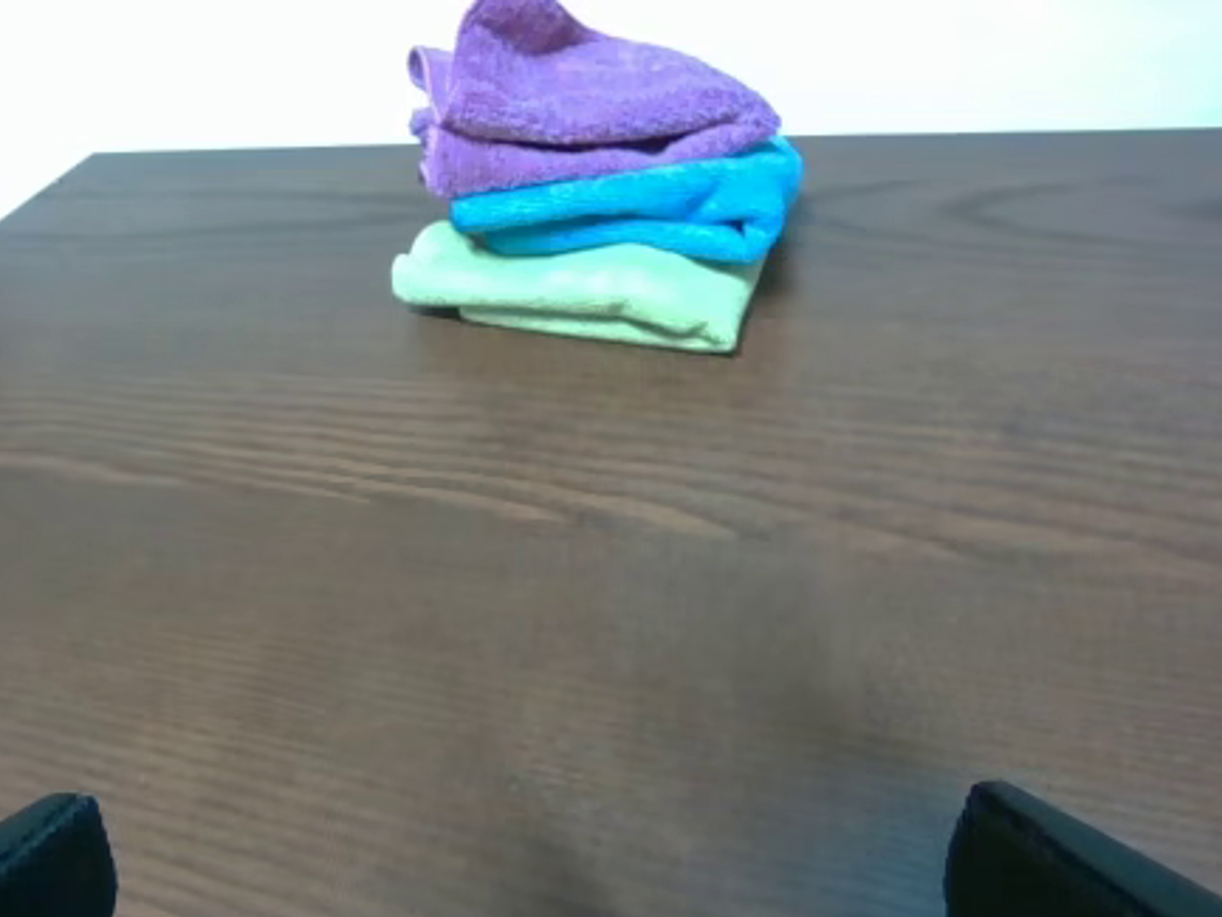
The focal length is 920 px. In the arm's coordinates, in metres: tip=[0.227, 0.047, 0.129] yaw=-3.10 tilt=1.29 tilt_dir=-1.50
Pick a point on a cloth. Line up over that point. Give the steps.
Cloth: at (627, 294)
Spot straight below the gripper: below the image
Gap right in the image ≈ 0.037 m
Gap up in the image ≈ 0.297 m
Image right, in the arm's axes = (cos(yaw), sin(yaw)) = (cos(-3.10), sin(-3.10)) = (-0.999, -0.042)
Image up, in the arm's axes = (-sin(yaw), cos(yaw)) = (0.042, -0.999)
Move = gap right × image right + gap up × image up = 0.037 × (-0.999, -0.042) + 0.297 × (0.042, -0.999) = (-0.024, -0.298) m
Goal = tip + move = (0.227, 0.047) + (-0.024, -0.298) = (0.203, -0.251) m
Distance to move = √((-0.024)² + (-0.298)²) = 0.299 m
Lined up to begin with (within 0.02 m)? 0.299 ≥ 0.02, so no
